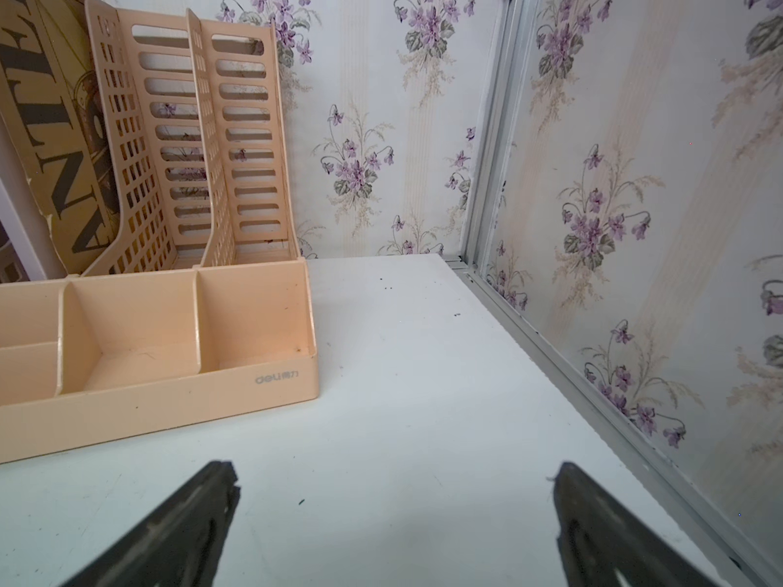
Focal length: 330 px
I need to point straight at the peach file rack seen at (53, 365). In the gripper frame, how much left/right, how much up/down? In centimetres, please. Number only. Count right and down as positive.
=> [-22.8, 5.5]
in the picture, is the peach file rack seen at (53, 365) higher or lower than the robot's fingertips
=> higher
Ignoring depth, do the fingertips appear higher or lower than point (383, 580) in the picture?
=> higher
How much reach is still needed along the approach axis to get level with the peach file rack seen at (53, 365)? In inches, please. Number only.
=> 4.5
